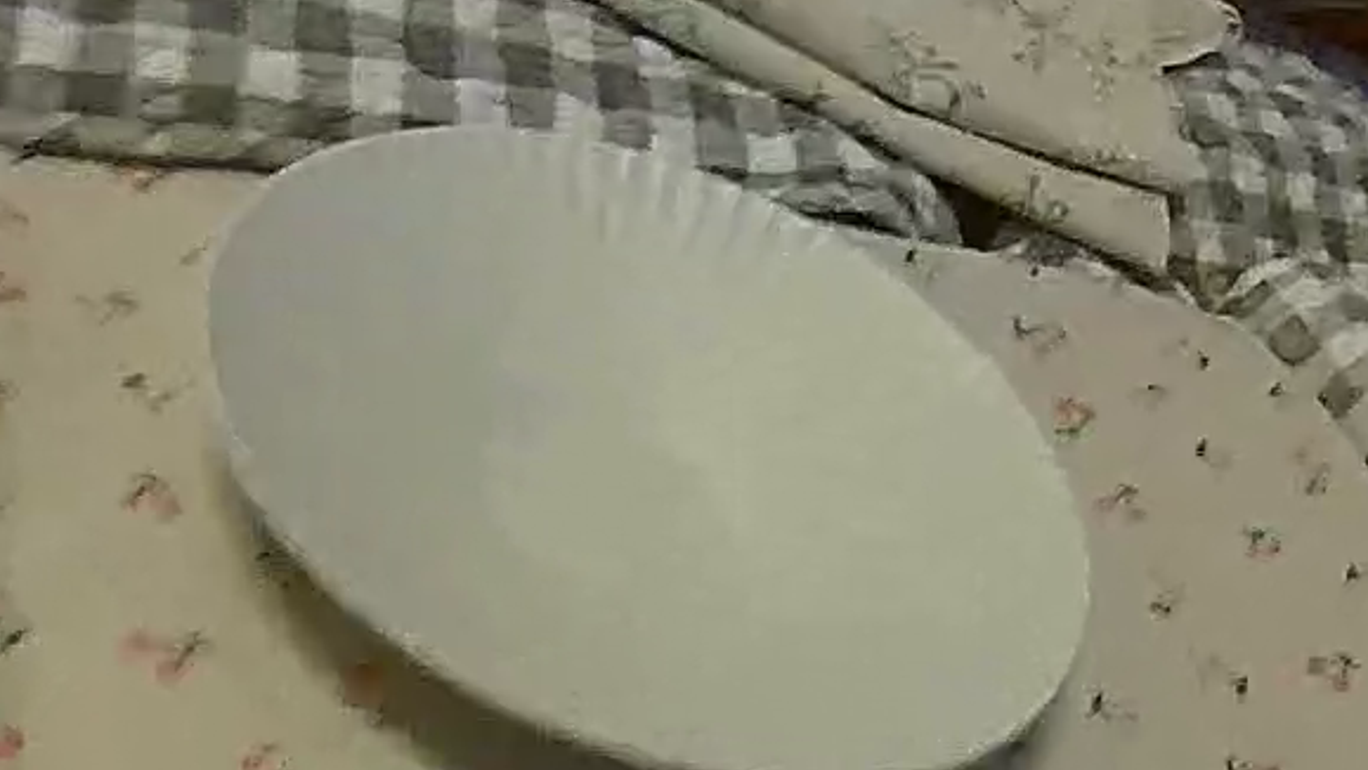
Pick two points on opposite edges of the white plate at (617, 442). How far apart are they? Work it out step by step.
True span ≈ 21.1 cm
Edges: (215, 268), (1073, 654)
Apparent span = √((1073 − 215)² + (654 − 268)²) = 941 px
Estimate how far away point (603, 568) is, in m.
0.410
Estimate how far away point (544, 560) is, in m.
0.404
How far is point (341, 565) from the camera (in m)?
0.338
